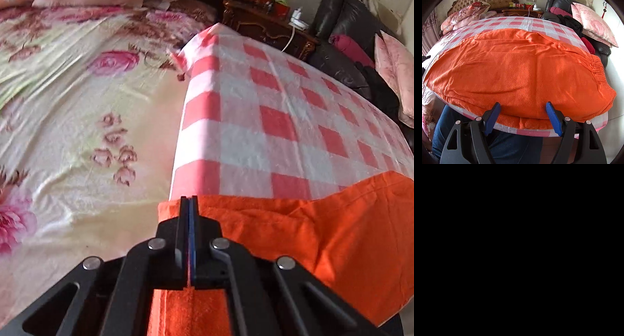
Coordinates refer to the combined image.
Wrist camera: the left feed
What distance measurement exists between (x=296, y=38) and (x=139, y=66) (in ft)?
3.04

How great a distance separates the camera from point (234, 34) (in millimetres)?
422

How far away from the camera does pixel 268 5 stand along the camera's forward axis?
92.4cm

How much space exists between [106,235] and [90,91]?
0.31 m

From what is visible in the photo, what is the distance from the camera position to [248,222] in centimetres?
17.3

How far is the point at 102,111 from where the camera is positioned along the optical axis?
35.2 cm

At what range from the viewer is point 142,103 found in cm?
39.5

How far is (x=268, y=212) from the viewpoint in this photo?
0.596 feet

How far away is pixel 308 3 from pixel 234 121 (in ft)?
4.99

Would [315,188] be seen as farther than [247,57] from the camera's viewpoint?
No

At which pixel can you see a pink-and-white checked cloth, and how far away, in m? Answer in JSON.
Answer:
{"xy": [276, 119], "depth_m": 0.276}

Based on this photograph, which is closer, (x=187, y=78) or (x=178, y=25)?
(x=187, y=78)

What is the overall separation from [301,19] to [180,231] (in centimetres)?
166.0

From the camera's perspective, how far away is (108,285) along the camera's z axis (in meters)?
0.06

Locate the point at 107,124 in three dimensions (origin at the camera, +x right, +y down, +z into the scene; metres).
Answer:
(-0.181, -0.078, 0.342)

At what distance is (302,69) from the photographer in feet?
1.41

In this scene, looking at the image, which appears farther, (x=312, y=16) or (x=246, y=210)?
(x=312, y=16)

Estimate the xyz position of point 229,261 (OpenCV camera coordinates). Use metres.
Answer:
(0.009, 0.036, 0.074)
